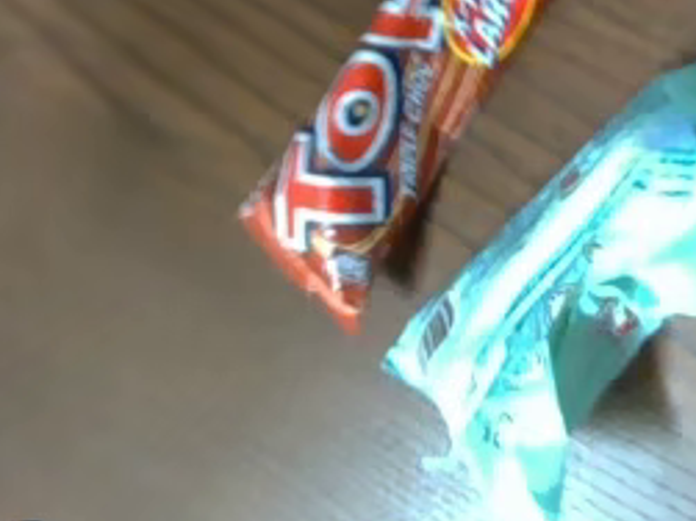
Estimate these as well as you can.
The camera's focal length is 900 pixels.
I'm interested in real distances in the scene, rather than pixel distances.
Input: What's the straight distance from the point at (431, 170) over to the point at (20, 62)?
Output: 6.8 in.
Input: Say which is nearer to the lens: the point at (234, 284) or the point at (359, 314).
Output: The point at (359, 314).
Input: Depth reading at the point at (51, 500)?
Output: 13.9 in.
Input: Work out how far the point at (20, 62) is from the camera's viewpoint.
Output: 13.5 in.
